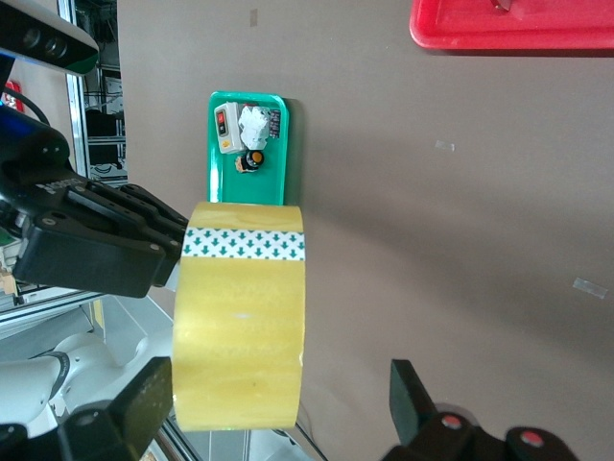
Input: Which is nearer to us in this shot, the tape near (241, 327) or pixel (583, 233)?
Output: the tape near (241, 327)
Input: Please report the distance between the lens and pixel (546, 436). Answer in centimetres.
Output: 9.5cm
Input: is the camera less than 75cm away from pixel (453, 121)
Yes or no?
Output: yes
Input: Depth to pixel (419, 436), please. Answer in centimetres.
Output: 10.0cm
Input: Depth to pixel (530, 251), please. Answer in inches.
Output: 18.4in
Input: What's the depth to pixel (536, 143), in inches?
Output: 17.4in
